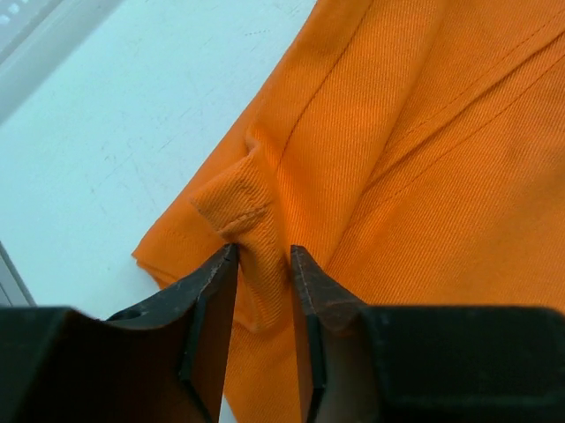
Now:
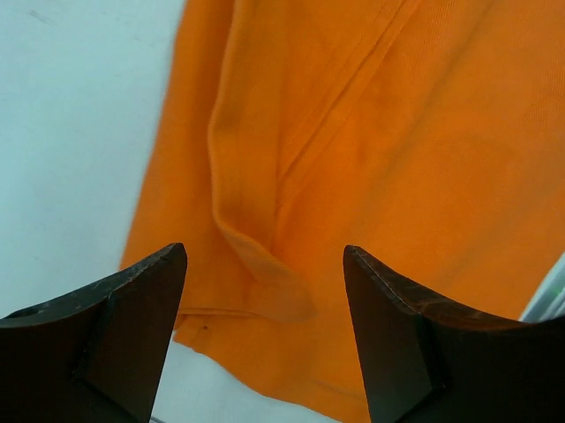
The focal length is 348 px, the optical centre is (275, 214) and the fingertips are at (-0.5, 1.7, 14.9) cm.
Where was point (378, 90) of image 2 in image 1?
[551, 85]
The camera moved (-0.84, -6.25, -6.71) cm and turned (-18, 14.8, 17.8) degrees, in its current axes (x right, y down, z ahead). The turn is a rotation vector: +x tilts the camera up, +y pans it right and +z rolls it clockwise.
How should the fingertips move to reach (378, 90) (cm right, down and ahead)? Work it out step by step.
Same point in image 1: (551, 85)
Lens distortion: small
Without the rotation = (551, 85) rotated by (18, -14.8, -17.8) degrees = (399, -102)
Disparity in y = -102 - 90 = -192 px
Pixels from centre = -102 - 214 = -316 px
Depth = (focal length * move down - pixels from centre * move ahead) / disparity = (348 * (-6.25) - (-316) * (-6.71)) / (-192) = (-2175 - 2120.36) / (-192) = -4295.36 / (-192) = 22.4 cm
Right of the camera = (x - centre x) * depth / focal length = (378 - 275) * 22.4 / 348 = 6.6 cm
Down from the camera = (y - centre y) * depth / focal length = (90 - 214) * 22.4 / 348 = -8.0 cm
From the fingertips = (right, down, depth) - fingertips = (6.6, -8.0, 22.4) - (-0.5, 1.7, 14.9) = (7.1, -9.7, 7.5) cm
Between the fingers? no
